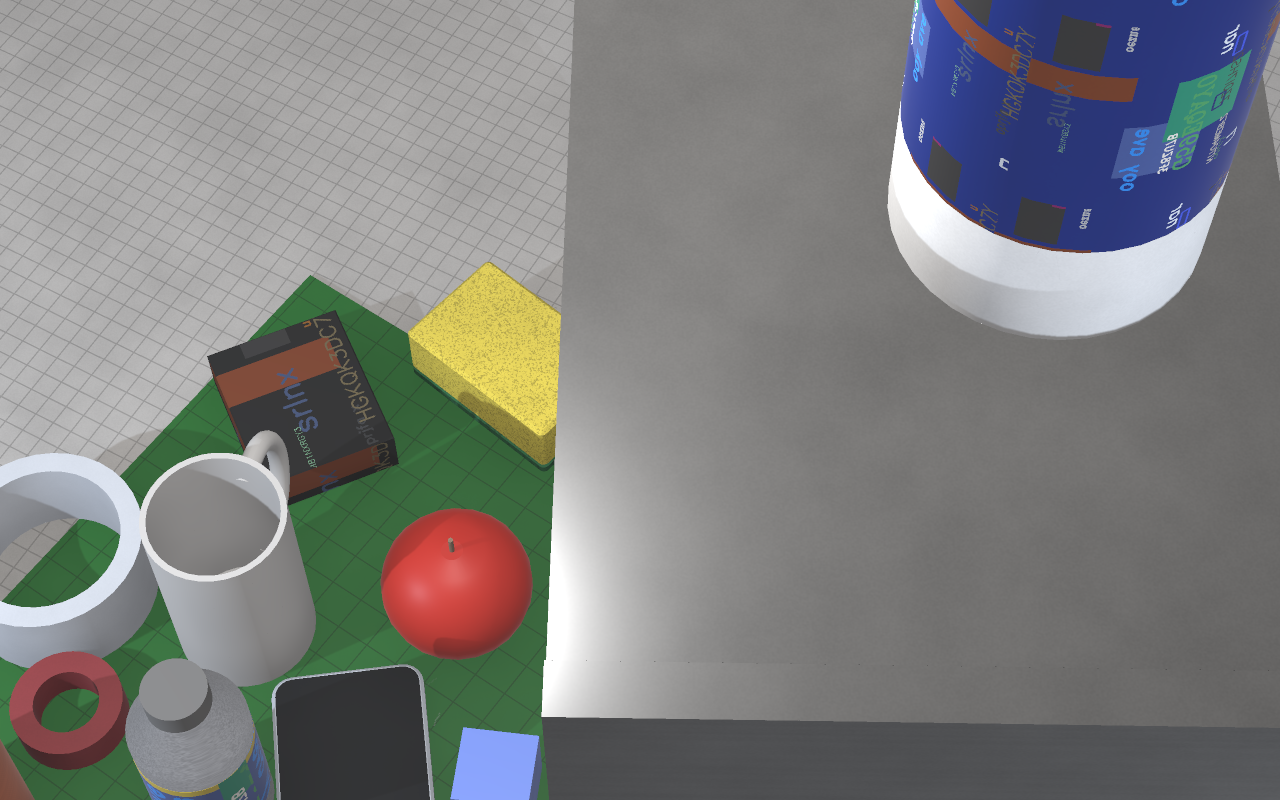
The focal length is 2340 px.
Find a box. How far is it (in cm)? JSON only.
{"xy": [307, 404], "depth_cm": 121.1}
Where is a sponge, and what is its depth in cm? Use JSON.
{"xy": [495, 359], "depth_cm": 121.2}
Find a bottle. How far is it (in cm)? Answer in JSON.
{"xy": [195, 737], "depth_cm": 103.2}
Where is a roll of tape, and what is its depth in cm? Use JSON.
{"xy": [110, 596], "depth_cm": 113.1}
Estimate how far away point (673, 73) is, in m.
0.68
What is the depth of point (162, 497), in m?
1.10
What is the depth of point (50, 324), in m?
1.27
